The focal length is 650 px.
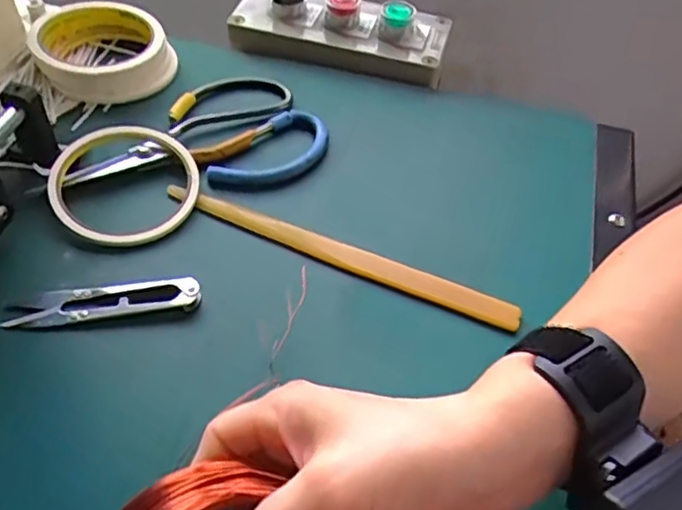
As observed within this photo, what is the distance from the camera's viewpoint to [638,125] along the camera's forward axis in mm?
1201

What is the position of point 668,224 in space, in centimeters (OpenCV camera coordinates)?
(15.4, -1.5, 30.3)

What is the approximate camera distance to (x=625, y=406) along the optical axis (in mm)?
249

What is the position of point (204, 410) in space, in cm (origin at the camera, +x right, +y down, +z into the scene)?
(-7.6, 8.7, 36.1)

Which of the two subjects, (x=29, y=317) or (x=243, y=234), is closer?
(x=29, y=317)

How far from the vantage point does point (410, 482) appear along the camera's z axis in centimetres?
21.8

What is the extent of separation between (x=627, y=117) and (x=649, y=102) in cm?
10.9

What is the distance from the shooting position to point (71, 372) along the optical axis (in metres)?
0.345

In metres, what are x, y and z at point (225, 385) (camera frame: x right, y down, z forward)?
(-0.065, 0.074, 0.366)

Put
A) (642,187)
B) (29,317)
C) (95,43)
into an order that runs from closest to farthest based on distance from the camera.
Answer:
(29,317)
(95,43)
(642,187)

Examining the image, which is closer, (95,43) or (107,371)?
(107,371)

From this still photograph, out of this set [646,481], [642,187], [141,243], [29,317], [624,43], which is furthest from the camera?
[642,187]

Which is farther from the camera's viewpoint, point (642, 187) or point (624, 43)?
point (642, 187)

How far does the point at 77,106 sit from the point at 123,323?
19.2 centimetres

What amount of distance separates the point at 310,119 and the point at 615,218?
21.9 cm

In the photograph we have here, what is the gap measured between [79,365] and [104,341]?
0.018 metres

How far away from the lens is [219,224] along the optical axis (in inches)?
15.89

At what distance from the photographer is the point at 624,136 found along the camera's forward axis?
0.491 meters

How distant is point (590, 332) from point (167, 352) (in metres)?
0.219

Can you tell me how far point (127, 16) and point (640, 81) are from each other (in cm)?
85.7

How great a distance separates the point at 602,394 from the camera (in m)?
0.243

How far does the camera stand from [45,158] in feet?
1.367

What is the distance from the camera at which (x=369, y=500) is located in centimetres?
21.6
